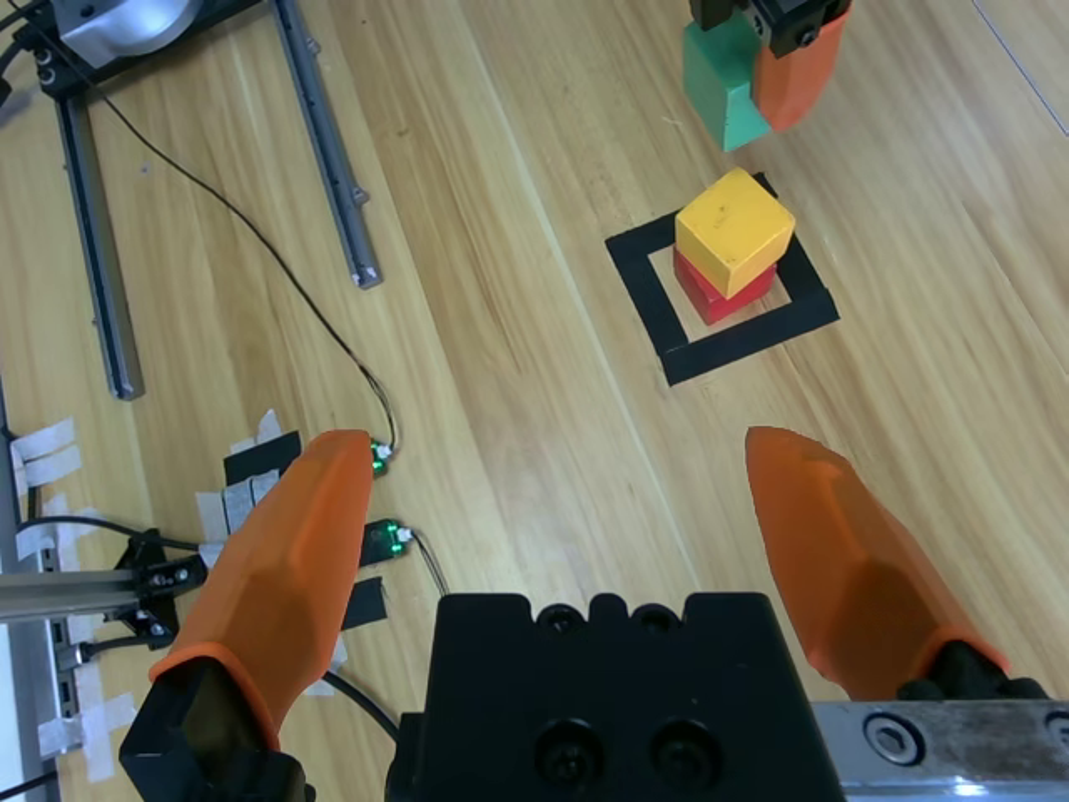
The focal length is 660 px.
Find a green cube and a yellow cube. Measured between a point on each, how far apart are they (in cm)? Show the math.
Green cube: at (719, 54), depth ≈ 25.4 cm
Yellow cube: at (737, 229), depth ≈ 30.6 cm
Difference across the image ≈ 5.9 cm
Depth difference = 30.6 − 25.4 = 5.2 cm
Distance = √(difference across the image² + depth difference²) = √(5.9² + 5.2²) = 7.9 cm
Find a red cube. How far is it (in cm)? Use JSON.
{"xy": [714, 308], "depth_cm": 35.6}
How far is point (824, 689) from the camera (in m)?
0.320
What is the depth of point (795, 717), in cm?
6.9
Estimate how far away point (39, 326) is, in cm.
48.4
